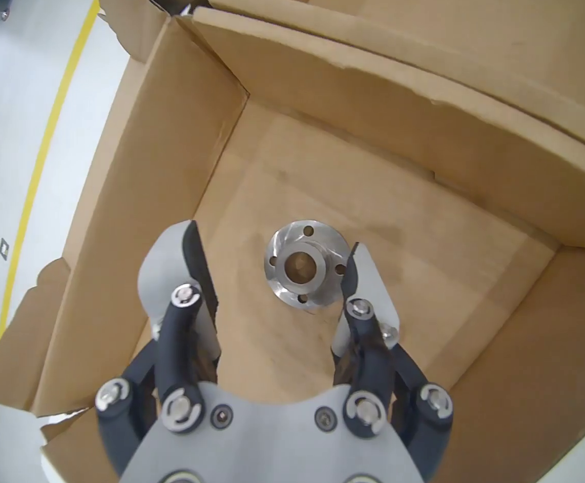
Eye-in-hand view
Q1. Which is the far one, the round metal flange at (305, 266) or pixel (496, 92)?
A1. round metal flange at (305, 266)

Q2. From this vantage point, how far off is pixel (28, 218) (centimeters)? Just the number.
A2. 130.6

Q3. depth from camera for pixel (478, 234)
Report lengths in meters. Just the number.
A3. 0.132

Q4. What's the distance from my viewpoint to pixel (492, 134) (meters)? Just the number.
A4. 0.081

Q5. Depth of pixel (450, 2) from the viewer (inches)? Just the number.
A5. 5.2

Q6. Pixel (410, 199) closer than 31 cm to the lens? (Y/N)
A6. Y

